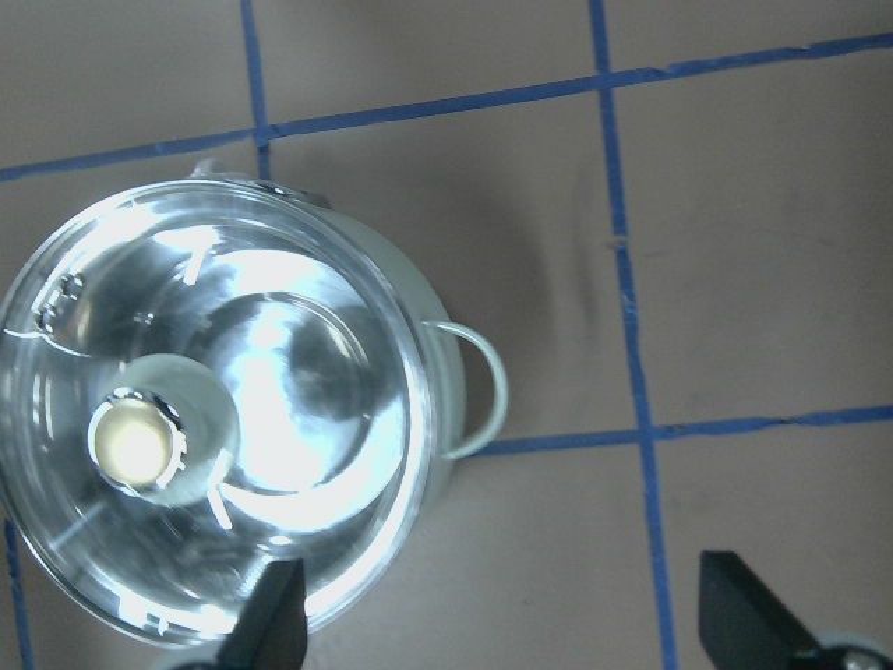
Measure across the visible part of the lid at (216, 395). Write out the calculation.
Actual size ≈ 23.8 cm
Edges: (216, 182), (216, 637)
Size in pixels = 637 - 182 = 455 px
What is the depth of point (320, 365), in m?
0.421
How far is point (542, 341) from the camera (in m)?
0.440
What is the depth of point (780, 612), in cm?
11.6
